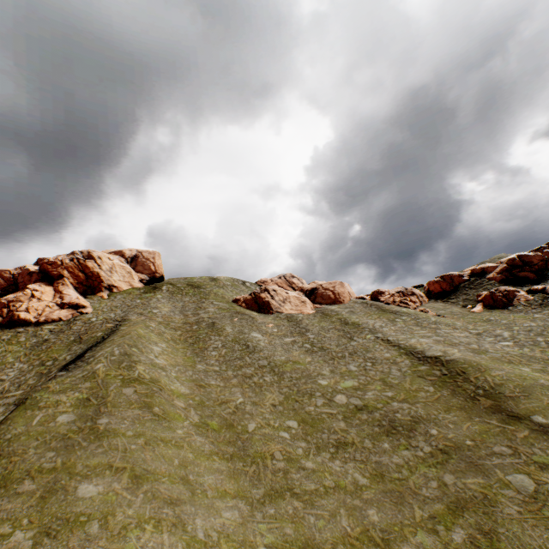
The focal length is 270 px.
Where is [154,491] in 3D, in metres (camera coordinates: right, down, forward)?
(-6.46, 11.74, 14.82)

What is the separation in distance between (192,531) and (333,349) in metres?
26.9

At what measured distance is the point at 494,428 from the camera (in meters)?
20.2

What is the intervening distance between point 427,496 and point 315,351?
70.1ft

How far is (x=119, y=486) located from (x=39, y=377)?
26316mm

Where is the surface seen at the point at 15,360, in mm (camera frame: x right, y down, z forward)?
(-34743, 11581, 36875)

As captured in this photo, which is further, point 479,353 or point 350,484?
point 479,353

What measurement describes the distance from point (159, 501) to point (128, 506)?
1509mm

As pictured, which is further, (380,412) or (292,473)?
(380,412)

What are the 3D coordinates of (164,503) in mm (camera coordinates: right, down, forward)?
(-5760, 11946, 14344)

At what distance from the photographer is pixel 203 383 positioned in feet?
94.2

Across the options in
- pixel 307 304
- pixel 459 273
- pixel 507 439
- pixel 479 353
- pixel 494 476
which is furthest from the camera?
pixel 459 273

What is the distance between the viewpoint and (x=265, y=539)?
1391 cm

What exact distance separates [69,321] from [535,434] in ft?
202

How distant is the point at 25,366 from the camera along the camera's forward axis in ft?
116

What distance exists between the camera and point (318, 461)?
19.6 meters

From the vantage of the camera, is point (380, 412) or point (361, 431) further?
point (380, 412)

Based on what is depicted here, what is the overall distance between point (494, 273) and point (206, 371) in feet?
196

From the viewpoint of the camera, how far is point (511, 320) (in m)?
42.5

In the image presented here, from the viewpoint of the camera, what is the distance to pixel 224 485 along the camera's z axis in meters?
16.9

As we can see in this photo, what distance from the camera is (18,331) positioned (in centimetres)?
4406

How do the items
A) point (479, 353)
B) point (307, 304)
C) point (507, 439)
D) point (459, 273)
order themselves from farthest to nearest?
point (459, 273) > point (307, 304) > point (479, 353) > point (507, 439)

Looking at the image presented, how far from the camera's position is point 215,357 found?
35.2 metres
